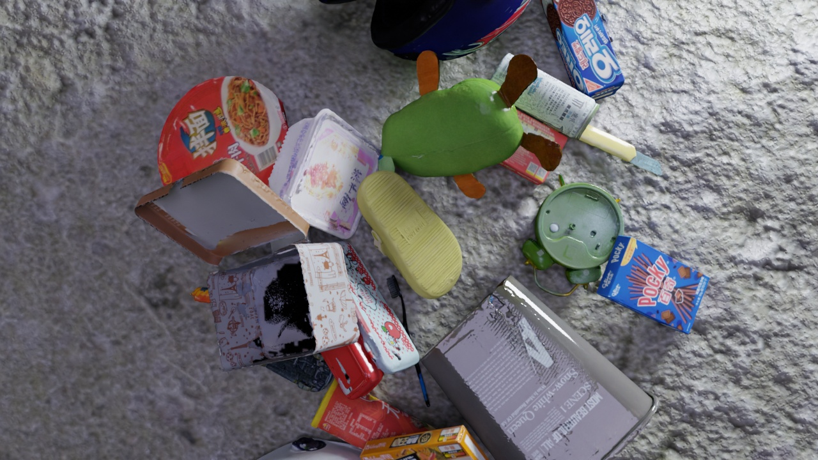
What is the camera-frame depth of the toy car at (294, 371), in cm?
80.3
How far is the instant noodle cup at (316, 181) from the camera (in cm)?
76.4
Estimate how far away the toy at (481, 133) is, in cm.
76.5
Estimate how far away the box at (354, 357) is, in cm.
77.9
